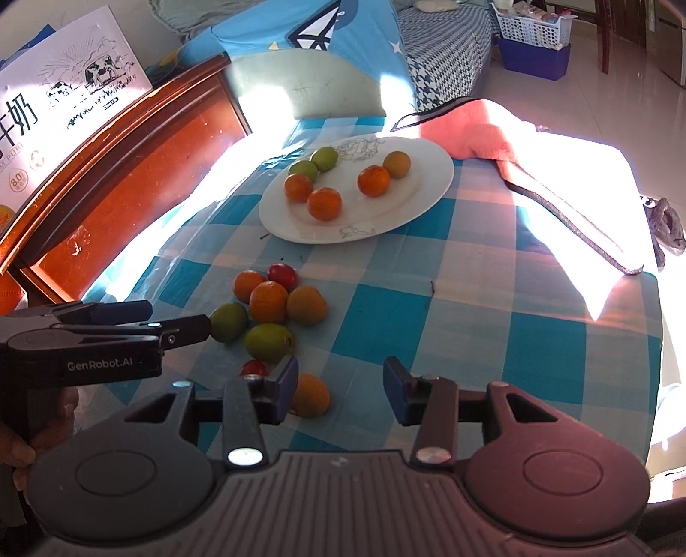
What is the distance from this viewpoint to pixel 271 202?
0.332 meters

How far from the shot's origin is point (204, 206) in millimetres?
416

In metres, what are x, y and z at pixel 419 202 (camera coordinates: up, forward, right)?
(0.074, 0.263, 0.071)

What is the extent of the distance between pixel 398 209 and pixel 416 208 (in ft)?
0.056

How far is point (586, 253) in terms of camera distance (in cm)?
19.7

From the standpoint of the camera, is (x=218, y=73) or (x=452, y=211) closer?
(x=452, y=211)

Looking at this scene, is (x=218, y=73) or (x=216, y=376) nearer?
(x=216, y=376)

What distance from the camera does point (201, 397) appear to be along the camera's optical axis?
0.084m

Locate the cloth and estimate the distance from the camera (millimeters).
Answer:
(471, 309), 203 millimeters

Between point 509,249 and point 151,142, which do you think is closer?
point 509,249

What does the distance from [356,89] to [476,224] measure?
309 millimetres

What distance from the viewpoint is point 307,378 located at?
0.605 ft

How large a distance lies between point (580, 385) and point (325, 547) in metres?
0.190

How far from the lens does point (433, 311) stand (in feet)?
0.693

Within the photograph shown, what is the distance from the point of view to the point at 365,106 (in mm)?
432

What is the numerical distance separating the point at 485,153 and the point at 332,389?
25.8 cm

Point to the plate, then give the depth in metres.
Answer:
(419, 202), 0.264 metres

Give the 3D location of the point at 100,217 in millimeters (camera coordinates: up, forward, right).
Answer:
(97, 341, -325)

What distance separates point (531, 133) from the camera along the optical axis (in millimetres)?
257
